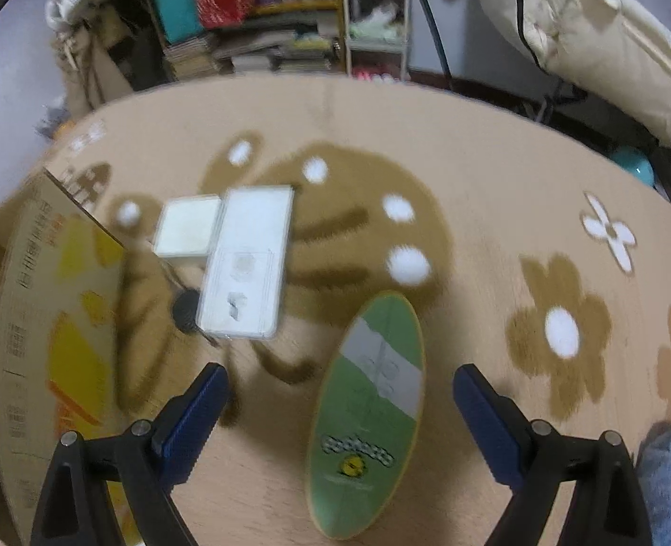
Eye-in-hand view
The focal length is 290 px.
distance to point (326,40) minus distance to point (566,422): 24.8 inches
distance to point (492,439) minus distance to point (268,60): -29.2 inches
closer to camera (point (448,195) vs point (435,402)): point (435,402)
